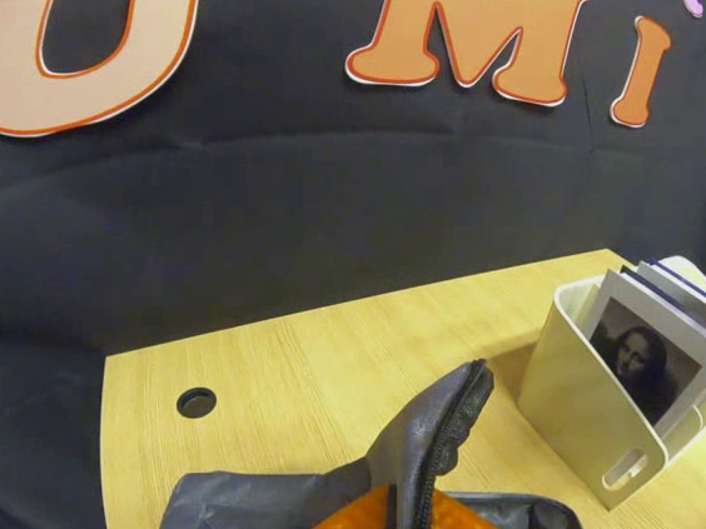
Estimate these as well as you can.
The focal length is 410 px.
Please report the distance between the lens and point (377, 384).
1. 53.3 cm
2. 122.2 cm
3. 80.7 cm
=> 1. 53.3 cm
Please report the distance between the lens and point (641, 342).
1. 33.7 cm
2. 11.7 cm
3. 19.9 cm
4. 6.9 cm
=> 1. 33.7 cm
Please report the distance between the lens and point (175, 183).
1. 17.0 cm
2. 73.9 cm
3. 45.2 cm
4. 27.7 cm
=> 3. 45.2 cm
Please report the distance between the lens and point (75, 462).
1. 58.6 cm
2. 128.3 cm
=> 1. 58.6 cm
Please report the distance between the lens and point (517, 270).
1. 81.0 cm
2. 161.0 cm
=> 1. 81.0 cm
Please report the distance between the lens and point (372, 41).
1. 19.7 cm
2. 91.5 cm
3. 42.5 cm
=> 3. 42.5 cm
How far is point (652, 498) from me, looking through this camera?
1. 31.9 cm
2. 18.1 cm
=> 1. 31.9 cm
